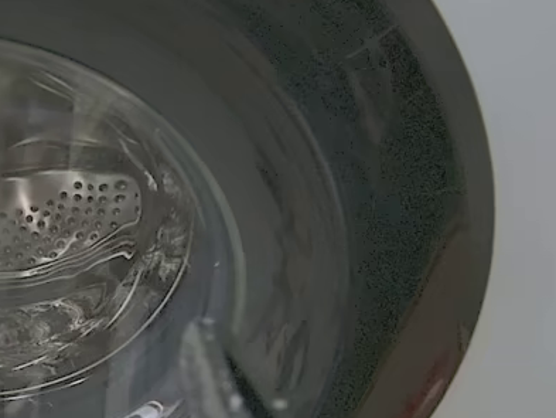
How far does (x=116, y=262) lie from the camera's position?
15.34 inches

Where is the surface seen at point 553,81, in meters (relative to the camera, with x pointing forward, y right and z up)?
(0.367, 0.114, 0.053)

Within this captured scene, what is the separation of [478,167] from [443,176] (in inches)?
0.55

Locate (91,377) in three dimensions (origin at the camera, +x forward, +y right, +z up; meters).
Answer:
(0.413, -0.109, -0.102)

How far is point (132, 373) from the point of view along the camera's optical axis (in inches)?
16.05

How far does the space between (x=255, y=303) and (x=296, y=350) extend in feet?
0.107

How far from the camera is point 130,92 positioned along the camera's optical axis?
11.04 inches

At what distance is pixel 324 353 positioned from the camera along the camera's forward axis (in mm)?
358

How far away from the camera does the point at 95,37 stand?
25.9 centimetres

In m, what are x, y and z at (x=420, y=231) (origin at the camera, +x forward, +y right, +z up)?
(0.333, 0.057, -0.011)

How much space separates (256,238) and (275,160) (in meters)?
0.039

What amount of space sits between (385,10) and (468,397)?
27.0cm

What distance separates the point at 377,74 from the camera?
0.963 feet

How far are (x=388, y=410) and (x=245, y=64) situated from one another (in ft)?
0.643

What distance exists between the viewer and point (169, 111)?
28.3cm

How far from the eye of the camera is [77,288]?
0.394 meters

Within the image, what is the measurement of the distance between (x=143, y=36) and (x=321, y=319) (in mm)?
159

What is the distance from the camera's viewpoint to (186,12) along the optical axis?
0.259 metres
